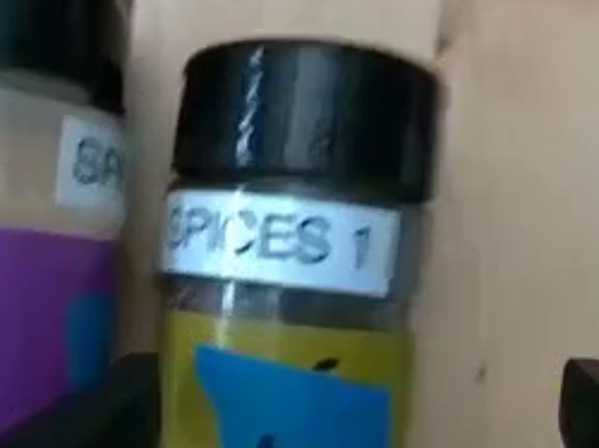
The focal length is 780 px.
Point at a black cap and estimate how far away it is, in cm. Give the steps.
Location: (307, 109)
Edge pixels: (184, 101), (434, 128)
Size in the image = sqrt((434 - 184)^2 + (128 - 101)^2) = 251 px
Real size: about 4.0 cm
Depth = focal length * real size / size in the image = 780 * 4.0 / 251 = 12.4 cm
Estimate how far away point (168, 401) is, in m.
0.118
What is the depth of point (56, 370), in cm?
11.3
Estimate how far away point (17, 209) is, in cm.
10.9
